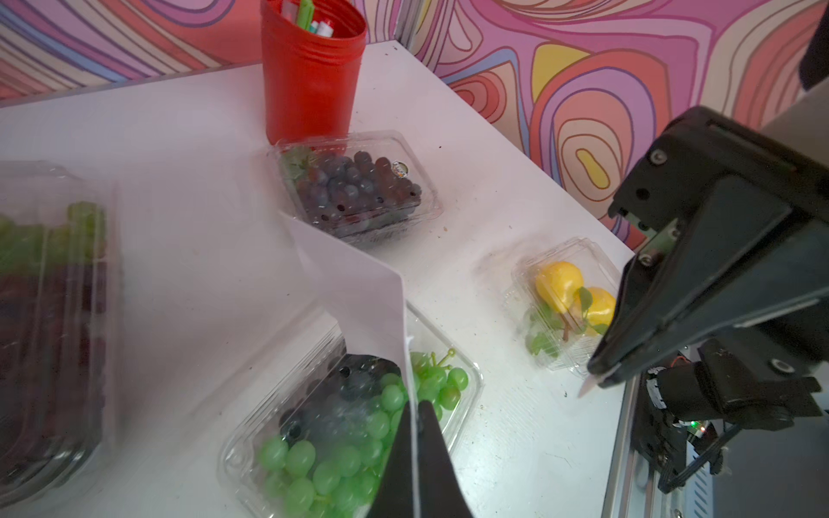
Where do I need to move, side to side and up and down, to be pointing at the dark grape box at <358, 184> (cm)? Answer: 6 centimetres left and 1 centimetre up
How far ahead along the tool axis is the dark grape box at <358, 184> from the TCP (cm)? Answer: 25 centimetres
how should u move the fingers to reach the small sticker at <401, 169> (side, height, depth)
[cm] Answer: 2 centimetres left, 2 centimetres up and 29 centimetres forward
